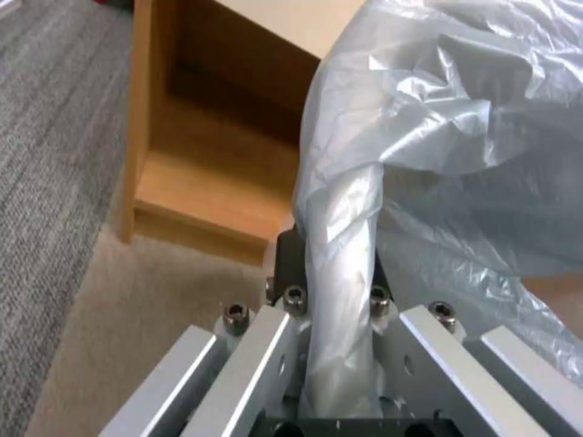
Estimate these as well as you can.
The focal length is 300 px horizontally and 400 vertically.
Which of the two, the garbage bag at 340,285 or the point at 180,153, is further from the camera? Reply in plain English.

the point at 180,153

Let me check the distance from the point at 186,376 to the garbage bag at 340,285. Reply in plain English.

The distance is about 4.8 cm.

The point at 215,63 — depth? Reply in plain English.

Roughly 57.1 cm.

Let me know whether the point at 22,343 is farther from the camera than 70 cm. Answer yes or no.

No

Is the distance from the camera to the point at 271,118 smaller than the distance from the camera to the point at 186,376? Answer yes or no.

No

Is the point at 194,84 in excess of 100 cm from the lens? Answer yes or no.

No

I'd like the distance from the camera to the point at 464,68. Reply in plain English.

I'd say 11.3 cm.

